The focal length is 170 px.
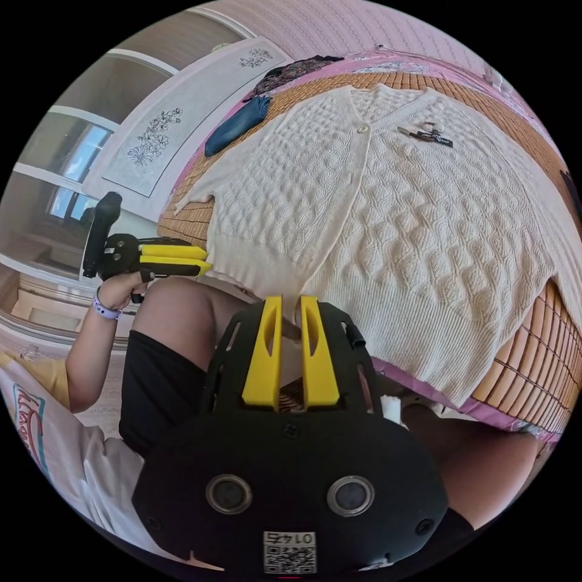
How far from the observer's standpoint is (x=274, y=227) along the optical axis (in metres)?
0.213

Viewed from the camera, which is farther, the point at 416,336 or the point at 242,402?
the point at 416,336

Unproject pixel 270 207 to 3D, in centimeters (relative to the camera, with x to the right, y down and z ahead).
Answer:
(-3.0, -12.8, 22.5)

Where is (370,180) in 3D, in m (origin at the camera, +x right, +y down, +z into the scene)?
(0.091, -0.134, 0.156)

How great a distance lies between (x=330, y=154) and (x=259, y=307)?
9.31 inches

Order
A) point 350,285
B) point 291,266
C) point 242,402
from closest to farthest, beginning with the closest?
1. point 242,402
2. point 350,285
3. point 291,266

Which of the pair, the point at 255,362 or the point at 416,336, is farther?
the point at 416,336

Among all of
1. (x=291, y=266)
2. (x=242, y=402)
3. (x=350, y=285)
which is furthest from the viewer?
(x=291, y=266)

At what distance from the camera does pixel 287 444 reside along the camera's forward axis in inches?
1.59

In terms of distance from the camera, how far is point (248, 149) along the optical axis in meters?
0.316

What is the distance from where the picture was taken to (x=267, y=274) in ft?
0.693

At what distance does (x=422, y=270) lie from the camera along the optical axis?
119 mm

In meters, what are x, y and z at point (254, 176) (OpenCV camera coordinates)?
(-0.066, -0.222, 0.266)

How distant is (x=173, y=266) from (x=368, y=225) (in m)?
0.275

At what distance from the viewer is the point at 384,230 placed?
0.464ft

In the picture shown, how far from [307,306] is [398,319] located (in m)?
0.084

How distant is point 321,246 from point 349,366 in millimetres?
133

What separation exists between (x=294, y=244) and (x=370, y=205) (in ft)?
0.311

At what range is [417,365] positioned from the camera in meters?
0.112

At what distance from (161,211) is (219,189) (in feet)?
2.418

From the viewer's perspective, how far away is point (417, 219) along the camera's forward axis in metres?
0.126

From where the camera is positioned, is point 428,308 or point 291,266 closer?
point 428,308

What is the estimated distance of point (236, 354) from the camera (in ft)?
0.246
